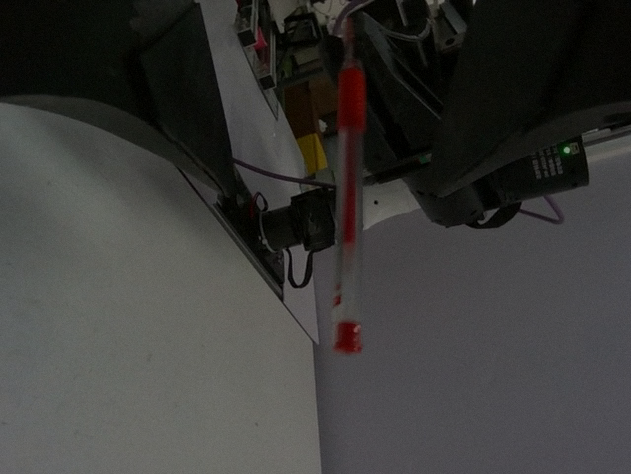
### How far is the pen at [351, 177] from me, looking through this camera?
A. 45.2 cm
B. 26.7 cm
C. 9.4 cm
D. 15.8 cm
D

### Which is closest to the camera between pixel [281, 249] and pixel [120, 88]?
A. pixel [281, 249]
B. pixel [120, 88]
B

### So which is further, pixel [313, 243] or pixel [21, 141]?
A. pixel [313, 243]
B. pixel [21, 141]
A

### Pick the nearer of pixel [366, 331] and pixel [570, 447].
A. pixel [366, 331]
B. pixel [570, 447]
B

